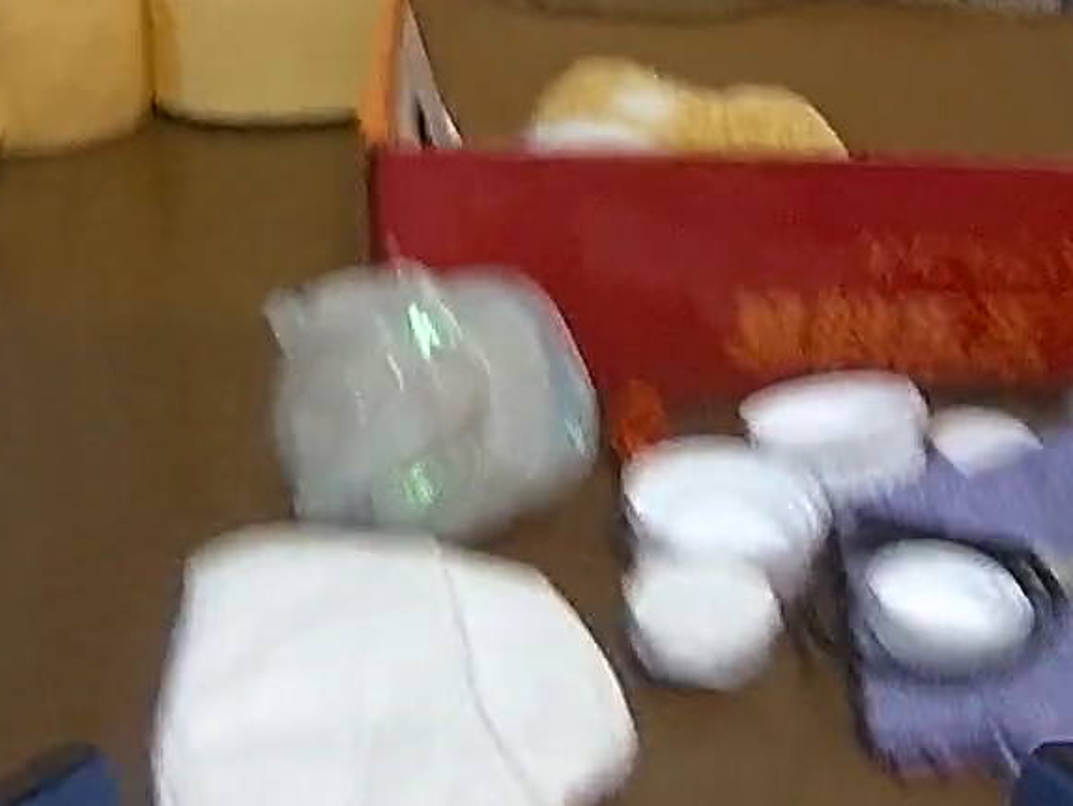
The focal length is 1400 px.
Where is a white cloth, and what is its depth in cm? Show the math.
Position in the image: (387, 728)
Edge pixels: (156, 776), (635, 742)
Size in the image = √((635 − 156)² + (776 − 742)²) = 480 px
True size ≈ 8.0 cm
Depth = focal length × true size ÷ size in the image = 1400 × 8.0 ÷ 480 = 23.3 cm
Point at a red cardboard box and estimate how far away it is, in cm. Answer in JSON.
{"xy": [1051, 195], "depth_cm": 32.9}
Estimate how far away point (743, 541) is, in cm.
27.7
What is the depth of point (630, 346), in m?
0.341
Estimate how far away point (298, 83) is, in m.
0.577
